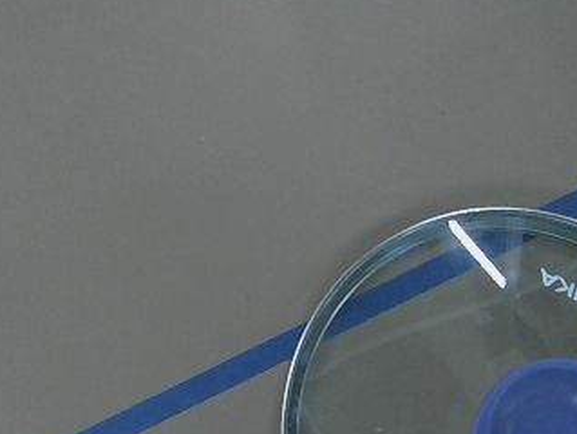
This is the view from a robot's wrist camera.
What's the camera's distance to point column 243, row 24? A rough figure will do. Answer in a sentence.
Its depth is about 14 inches.
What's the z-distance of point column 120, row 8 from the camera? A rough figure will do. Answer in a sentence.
It's roughly 13 inches from the lens.
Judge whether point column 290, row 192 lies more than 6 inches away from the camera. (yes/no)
Yes.
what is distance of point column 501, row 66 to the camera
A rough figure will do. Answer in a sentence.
It's about 14 inches away.
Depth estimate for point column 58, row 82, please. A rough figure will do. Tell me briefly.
Looks like 13 inches.
